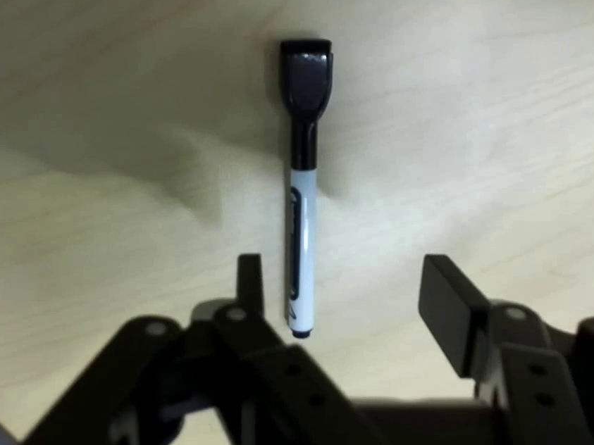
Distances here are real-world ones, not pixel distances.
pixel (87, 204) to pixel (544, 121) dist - 18.7 cm.
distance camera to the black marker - 20.8 cm.
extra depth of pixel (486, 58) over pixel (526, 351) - 10.2 cm.
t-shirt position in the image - Not in frame.
